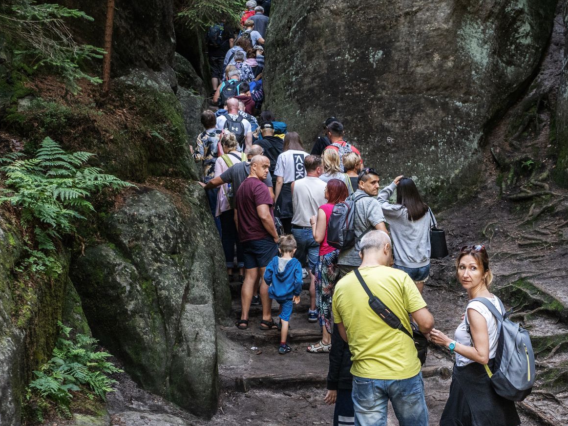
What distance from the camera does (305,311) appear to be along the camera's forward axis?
10.4m

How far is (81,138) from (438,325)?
227 inches

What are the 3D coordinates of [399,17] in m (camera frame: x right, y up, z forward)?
(2.48, 4.17, 14.11)

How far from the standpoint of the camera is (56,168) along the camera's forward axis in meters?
6.82

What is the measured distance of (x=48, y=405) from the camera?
464 centimetres

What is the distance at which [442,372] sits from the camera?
27.1 ft

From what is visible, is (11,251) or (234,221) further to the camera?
(234,221)

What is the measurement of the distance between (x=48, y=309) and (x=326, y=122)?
24.8ft

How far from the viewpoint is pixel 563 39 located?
1484cm

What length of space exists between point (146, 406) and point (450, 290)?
21.7ft

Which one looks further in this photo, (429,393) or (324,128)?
(324,128)

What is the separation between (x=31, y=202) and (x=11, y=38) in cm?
263

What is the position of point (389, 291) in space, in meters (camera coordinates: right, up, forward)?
(0.77, -0.58, 4.74)

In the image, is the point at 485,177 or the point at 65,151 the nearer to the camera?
the point at 65,151

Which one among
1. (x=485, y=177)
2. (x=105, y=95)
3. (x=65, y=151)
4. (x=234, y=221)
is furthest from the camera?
(x=485, y=177)

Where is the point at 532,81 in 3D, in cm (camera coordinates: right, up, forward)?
(551, 290, 1446)

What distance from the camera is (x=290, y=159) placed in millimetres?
10634

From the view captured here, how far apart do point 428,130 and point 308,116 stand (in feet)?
9.06

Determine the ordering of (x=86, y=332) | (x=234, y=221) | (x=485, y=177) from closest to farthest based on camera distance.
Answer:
(x=86, y=332) < (x=234, y=221) < (x=485, y=177)

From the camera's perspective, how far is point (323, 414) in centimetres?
734

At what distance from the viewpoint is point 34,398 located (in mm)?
4586

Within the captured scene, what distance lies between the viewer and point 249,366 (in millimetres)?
8373

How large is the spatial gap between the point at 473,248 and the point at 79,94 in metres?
5.68
